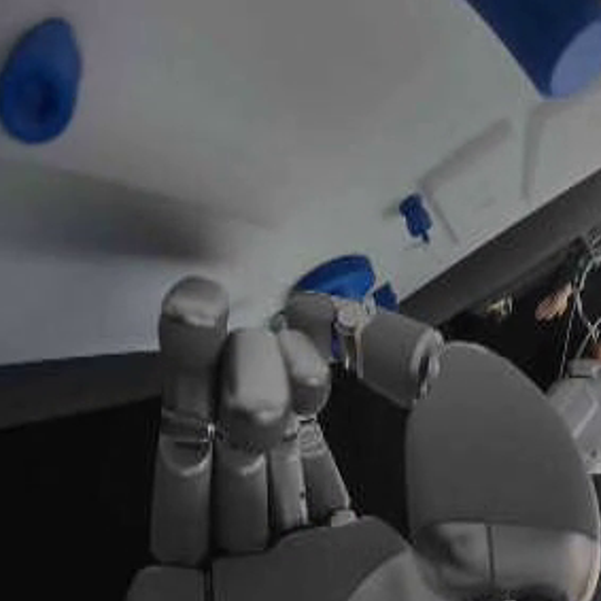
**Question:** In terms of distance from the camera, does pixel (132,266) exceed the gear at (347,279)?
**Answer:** no

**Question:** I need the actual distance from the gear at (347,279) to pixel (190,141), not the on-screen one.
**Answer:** 4.5 inches

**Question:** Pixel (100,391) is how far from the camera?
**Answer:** 8.0 inches

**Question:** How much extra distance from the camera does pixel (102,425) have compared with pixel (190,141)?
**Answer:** 13.6 inches

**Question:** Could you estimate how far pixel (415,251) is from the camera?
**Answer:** 8.1 inches

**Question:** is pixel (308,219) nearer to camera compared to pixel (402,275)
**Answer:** yes

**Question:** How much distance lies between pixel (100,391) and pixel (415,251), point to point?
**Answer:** 10.5 inches

